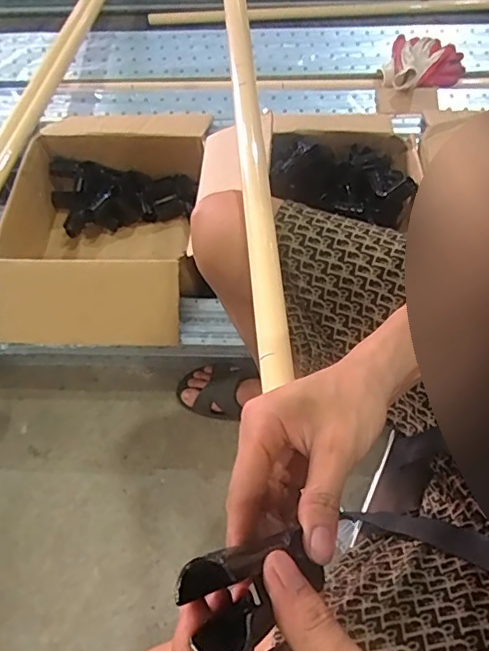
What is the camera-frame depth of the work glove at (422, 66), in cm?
122.7
